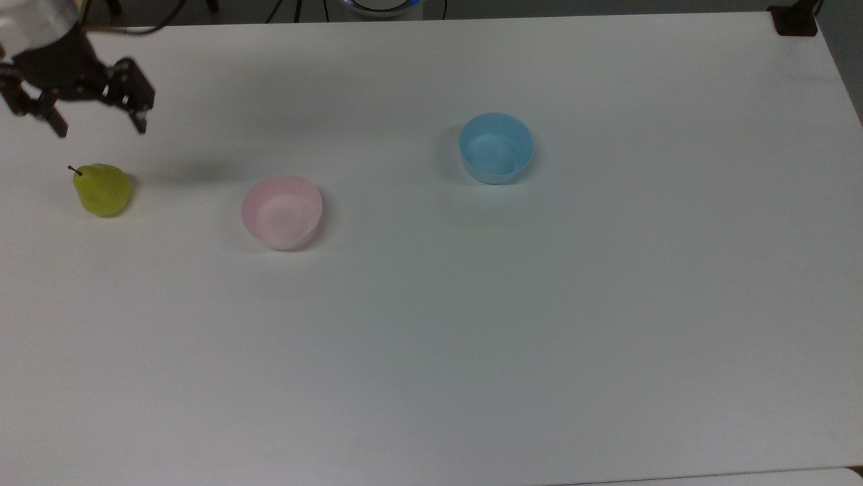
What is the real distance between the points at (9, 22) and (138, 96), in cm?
15.2
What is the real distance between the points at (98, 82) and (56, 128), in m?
0.105
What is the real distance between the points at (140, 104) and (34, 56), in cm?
12.0
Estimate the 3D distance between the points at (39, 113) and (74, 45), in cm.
13.0
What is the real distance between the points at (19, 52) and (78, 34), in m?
0.055
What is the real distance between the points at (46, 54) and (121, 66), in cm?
7.8
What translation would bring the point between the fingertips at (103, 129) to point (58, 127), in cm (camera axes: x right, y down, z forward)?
-4.0, 0.3, -2.4
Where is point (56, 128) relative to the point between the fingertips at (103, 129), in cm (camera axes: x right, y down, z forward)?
-4.1, 0.4, -2.5
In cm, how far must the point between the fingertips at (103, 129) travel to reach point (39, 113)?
6.8
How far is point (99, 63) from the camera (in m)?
0.638
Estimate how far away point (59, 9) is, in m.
0.552
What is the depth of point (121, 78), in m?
0.643
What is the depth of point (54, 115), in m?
0.697
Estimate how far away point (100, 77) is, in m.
0.641
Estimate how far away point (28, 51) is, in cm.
57.0
